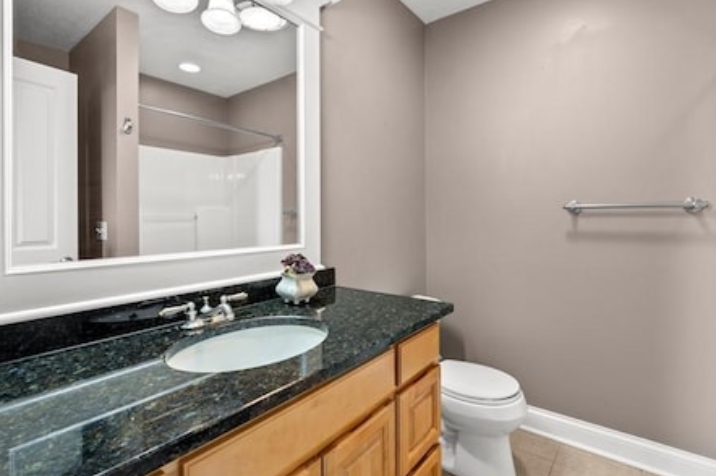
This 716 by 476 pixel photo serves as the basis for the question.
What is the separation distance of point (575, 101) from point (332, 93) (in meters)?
1.21

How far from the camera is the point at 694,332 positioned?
5.36 feet

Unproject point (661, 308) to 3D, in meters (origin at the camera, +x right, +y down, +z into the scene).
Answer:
(1.36, 0.31, 1.69)

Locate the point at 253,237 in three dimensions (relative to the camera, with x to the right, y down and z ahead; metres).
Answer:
(-0.39, -0.01, 1.38)

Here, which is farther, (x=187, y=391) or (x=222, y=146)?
(x=222, y=146)

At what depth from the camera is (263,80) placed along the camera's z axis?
4.59ft

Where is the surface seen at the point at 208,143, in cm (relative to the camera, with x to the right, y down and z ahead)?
(-50, -32, 123)

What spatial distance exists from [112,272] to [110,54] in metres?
0.60

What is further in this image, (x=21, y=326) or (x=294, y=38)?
(x=294, y=38)

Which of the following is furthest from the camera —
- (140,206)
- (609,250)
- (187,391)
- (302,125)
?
(609,250)

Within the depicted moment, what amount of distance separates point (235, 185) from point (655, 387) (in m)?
2.03

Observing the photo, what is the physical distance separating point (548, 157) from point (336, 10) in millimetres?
1280

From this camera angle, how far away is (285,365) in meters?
0.81

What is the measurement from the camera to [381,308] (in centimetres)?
125

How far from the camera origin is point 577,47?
1.81 meters

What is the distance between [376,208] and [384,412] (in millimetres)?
1117

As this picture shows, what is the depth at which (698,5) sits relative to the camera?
1.55 m

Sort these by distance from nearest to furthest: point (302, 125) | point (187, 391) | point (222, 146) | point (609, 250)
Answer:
1. point (187, 391)
2. point (222, 146)
3. point (302, 125)
4. point (609, 250)

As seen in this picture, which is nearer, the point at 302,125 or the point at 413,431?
the point at 413,431

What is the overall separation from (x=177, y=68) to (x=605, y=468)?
240 centimetres

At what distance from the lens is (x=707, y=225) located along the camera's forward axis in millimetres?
1582

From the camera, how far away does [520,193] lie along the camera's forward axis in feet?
6.58

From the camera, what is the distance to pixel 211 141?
1232mm
